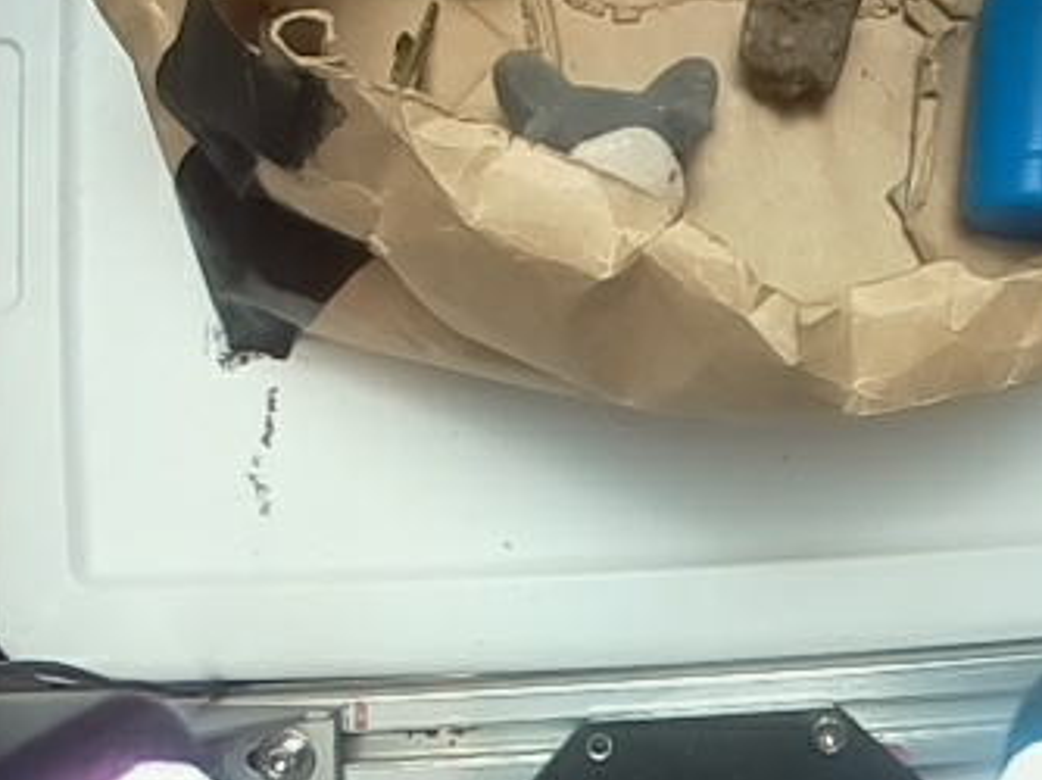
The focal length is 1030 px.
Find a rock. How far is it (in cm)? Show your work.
Position in the image: (800, 26)
Endpoints: (747, 10), (850, 38)
Apparent size = √((850 − 747)² + (38 − 10)²) = 107 px
Physical size ≈ 2.9 cm
Distance = focal length × physical size / apparent size = 1030 × 2.9 / 107 = 27.9 cm
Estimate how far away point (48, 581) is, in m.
0.29
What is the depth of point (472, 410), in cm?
29.0
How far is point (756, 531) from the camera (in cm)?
28.6
